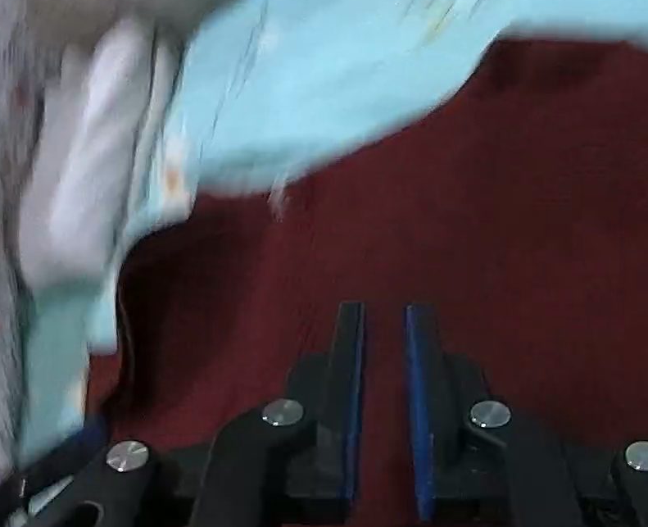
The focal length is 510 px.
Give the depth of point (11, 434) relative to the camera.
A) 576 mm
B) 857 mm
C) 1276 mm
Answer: A)
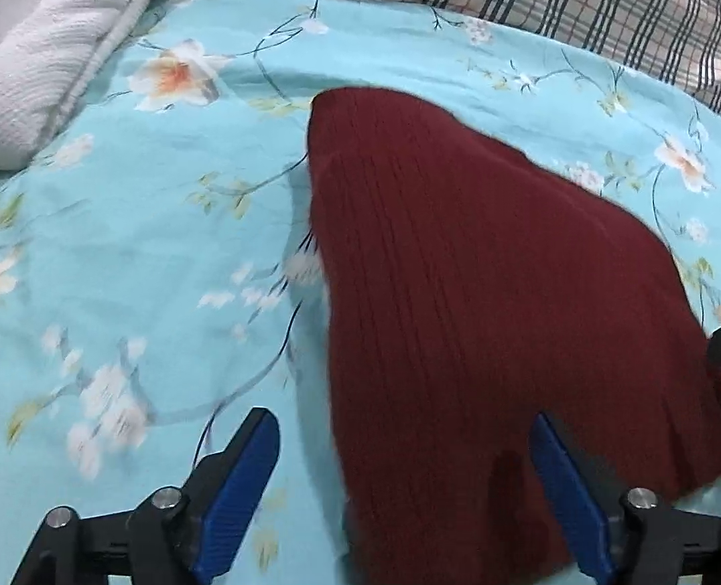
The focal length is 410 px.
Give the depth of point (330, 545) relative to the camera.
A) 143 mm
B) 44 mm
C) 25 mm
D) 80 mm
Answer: A)
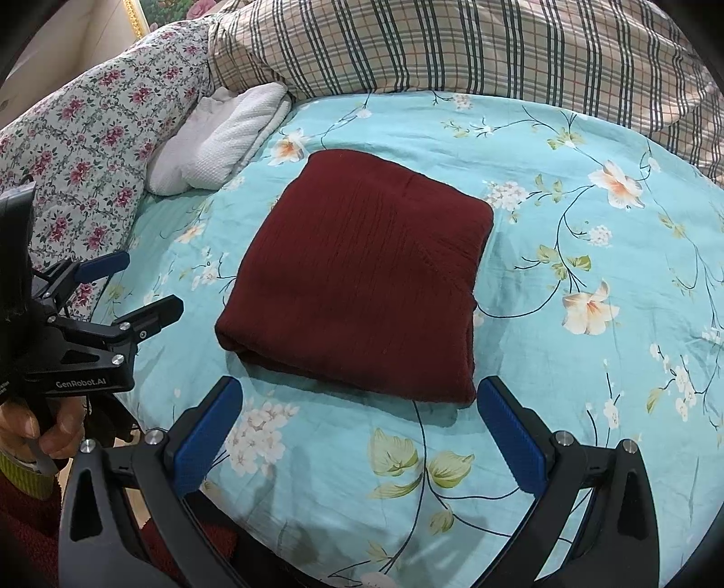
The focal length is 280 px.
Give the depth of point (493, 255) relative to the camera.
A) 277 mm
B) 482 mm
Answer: A)
